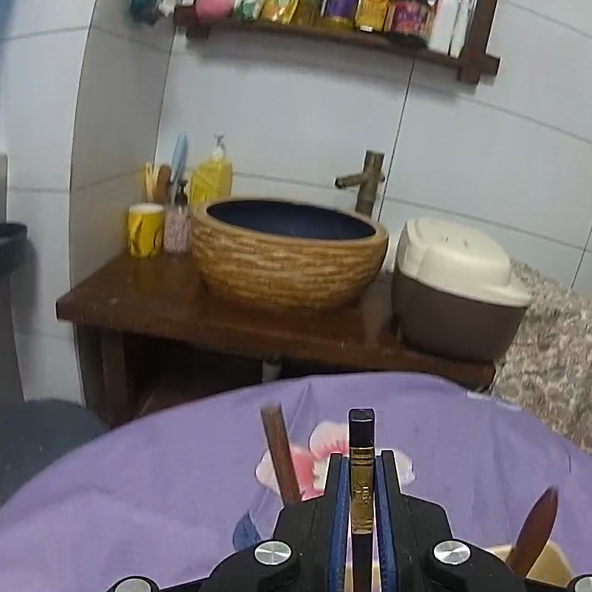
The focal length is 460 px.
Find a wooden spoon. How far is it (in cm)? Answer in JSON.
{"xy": [534, 528], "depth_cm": 20.3}
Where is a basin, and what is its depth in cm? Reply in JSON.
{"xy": [290, 253], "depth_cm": 69.5}
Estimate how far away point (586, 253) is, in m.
1.169
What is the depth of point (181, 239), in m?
0.950
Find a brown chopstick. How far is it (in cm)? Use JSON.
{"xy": [280, 454], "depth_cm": 16.2}
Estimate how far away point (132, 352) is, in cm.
78.2
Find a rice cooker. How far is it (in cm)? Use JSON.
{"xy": [452, 283], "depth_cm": 67.3}
